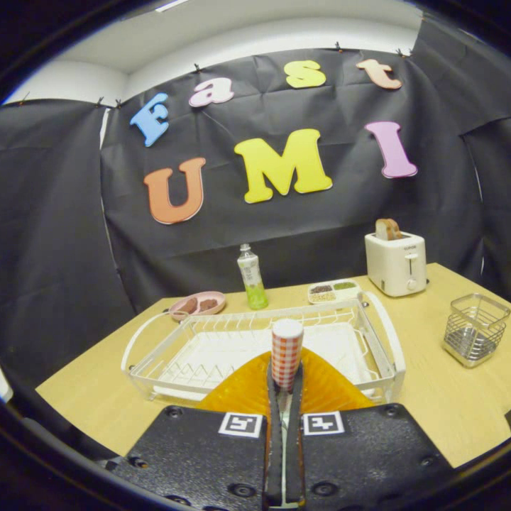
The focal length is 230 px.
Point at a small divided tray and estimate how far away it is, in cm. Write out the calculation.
Position in the image: (333, 291)
Endpoints: (307, 294), (360, 288)
Size in pixels = √((360 − 307)² + (294 − 288)²) = 53 px
Actual size ≈ 16.8 cm
Depth = focal length × actual size ÷ size in pixels = 230 × 16.8 ÷ 53 = 72.9 cm
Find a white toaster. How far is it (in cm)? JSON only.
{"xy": [397, 262], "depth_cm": 55.1}
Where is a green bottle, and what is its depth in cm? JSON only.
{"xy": [251, 278], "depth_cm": 67.9}
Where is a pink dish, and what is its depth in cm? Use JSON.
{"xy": [198, 305], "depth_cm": 77.3}
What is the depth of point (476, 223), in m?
0.803
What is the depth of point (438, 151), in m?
0.759
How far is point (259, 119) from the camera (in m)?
0.802
